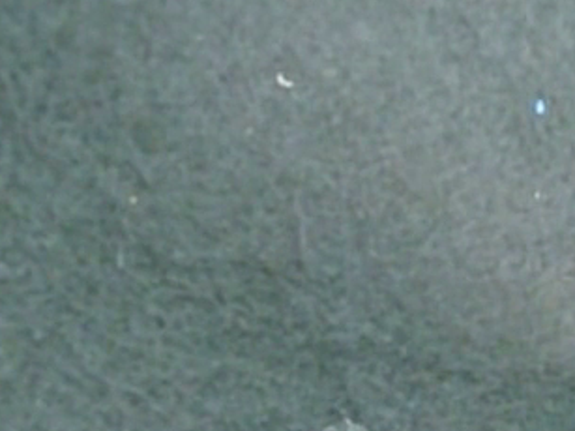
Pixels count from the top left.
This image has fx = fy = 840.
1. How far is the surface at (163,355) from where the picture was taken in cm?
14.2
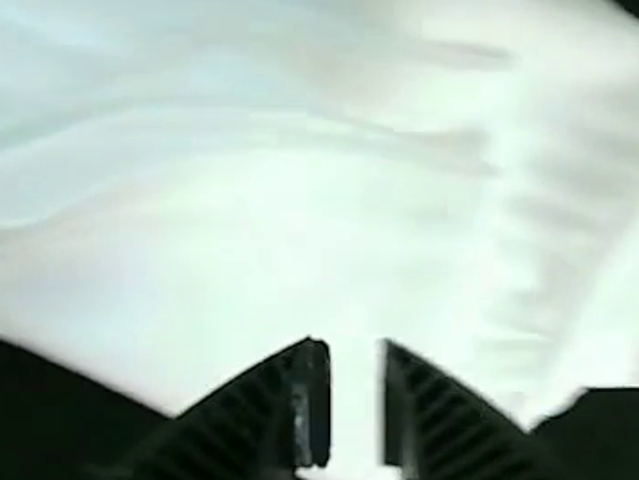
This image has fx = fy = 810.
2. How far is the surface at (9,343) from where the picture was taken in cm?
19.5
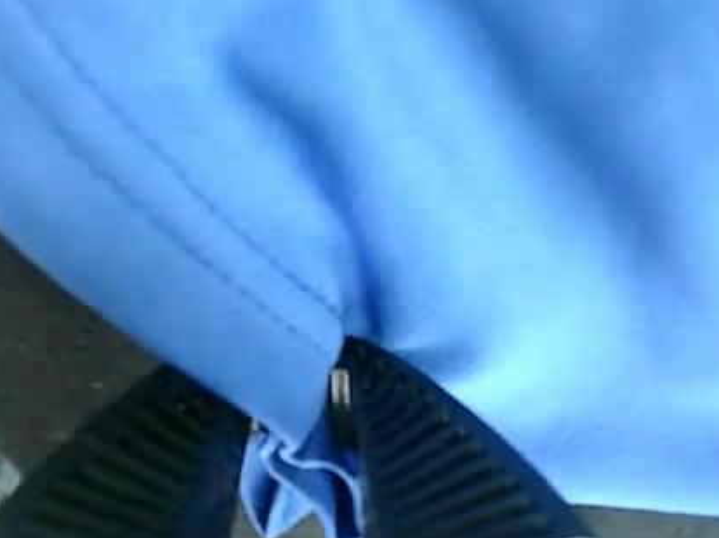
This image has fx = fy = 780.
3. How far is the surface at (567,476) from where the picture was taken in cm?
15.3
